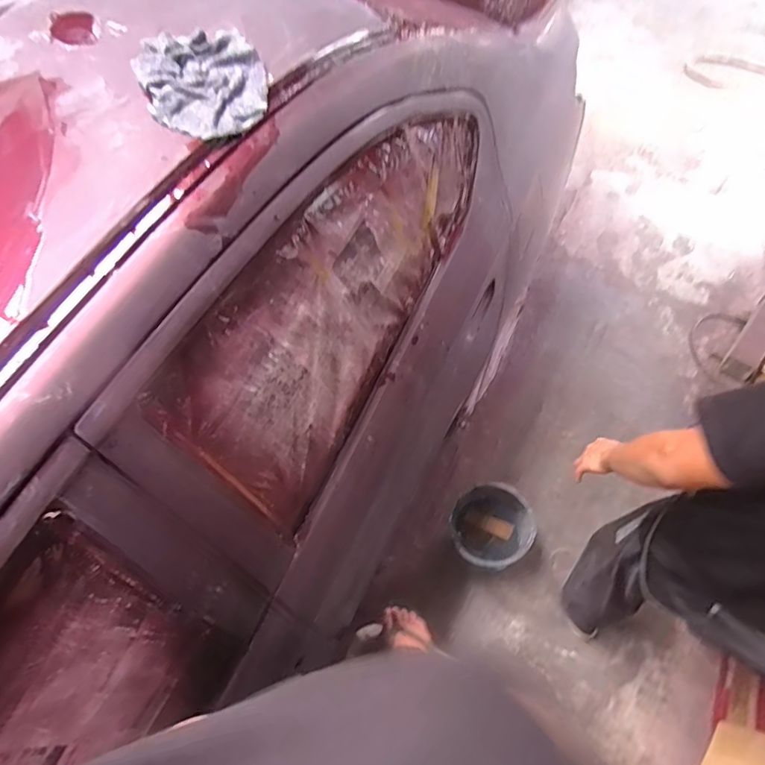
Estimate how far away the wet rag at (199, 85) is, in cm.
62.7
